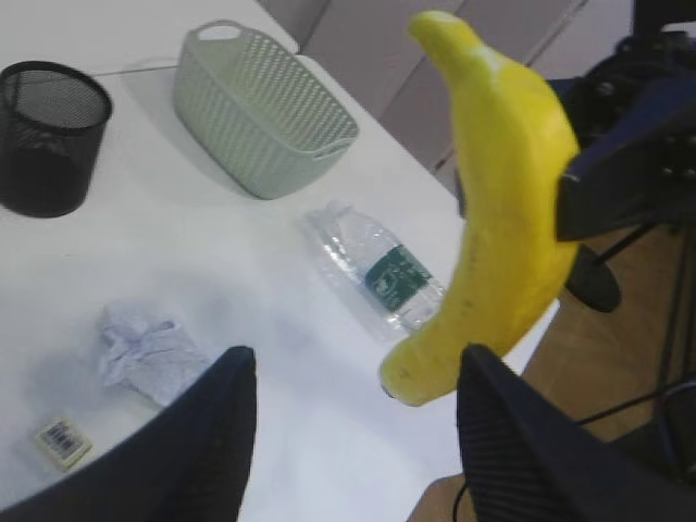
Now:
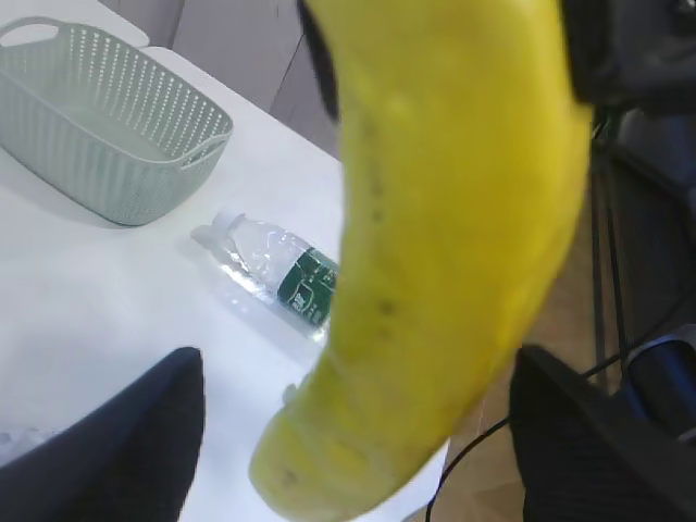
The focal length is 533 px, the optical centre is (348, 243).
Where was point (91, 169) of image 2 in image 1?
[246, 147]
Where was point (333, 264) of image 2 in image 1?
[416, 262]
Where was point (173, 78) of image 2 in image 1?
[318, 86]
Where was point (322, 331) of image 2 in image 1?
[395, 315]
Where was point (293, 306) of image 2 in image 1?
[376, 289]
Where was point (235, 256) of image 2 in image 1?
[336, 239]
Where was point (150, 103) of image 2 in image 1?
[294, 103]
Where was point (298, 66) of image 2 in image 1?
[414, 88]
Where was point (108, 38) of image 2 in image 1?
[274, 45]
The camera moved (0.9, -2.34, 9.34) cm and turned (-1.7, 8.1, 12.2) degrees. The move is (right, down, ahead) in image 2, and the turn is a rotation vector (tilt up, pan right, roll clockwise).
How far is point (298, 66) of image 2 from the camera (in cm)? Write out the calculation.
In image 1: (414, 88)
Lens distortion: small
With the camera's turn undone = (414, 88) rotated by (1.7, -8.1, -12.2) degrees = (303, 69)
Disparity in x = 303 - 298 = 5 px, too small to triangulate
Depth by eye ~ 182.4 cm
